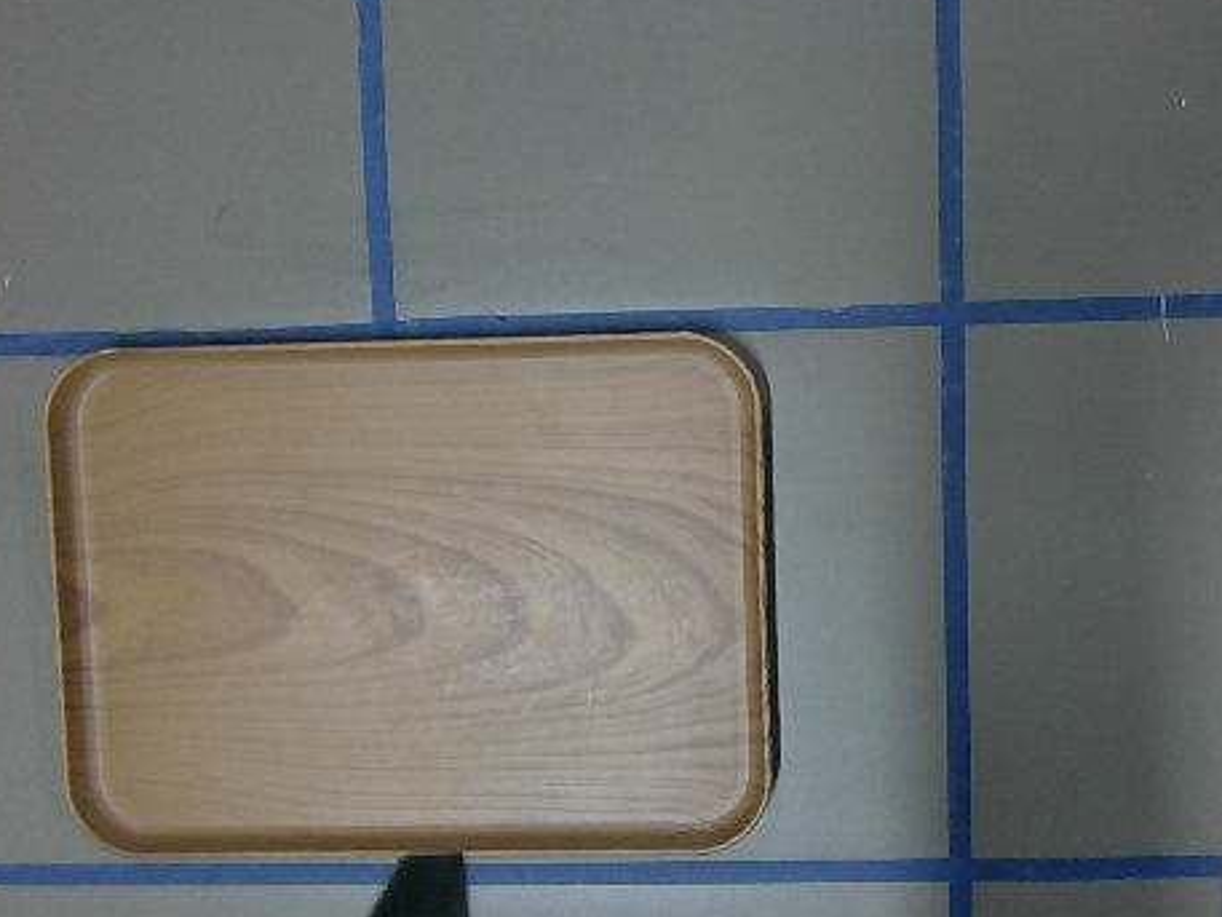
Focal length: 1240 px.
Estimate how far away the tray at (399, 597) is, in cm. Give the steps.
True size ≈ 31.2 cm
Opposite edges: (59, 609), (765, 590)
Size in pixels = sqrt((765 - 59)^2 + (609 - 590)^2) = 706 px
Distance from the camera = focal length * true size / size in pixels = 1240 * 31.2 / 706 = 54.8 cm
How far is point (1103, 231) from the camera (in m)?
0.516
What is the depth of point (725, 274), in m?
0.525
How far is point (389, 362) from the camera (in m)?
0.533
